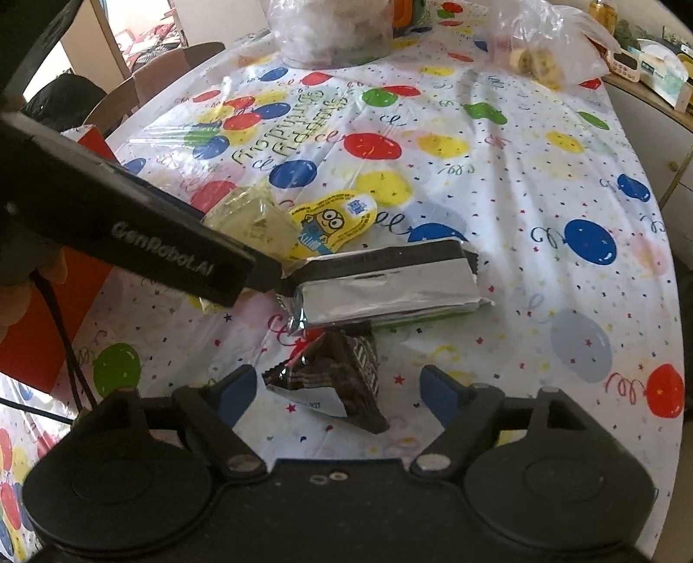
Input: The point at <92, 348> is how far from the point at <310, 266>?
[A] 52.3 cm [B] 31.6 cm [C] 19.1 cm
Output: [C] 19.1 cm
Input: The point at <389, 147> is how far from the point at <212, 150>?
[A] 18.8 cm [B] 32.9 cm
Output: [A] 18.8 cm
Input: The point at <595, 320> is how far from the point at <203, 369>?
[A] 14.8 cm [B] 25.3 cm [C] 8.6 cm
Output: [B] 25.3 cm
Input: Does the gap between the lens and the point at <389, 147> exceed 40 cm?
[A] No [B] Yes
Output: [A] No
Input: The point at <487, 326> or the point at <212, 150>: which one is nearer the camera?
[A] the point at <487, 326> [B] the point at <212, 150>
Output: [A] the point at <487, 326>
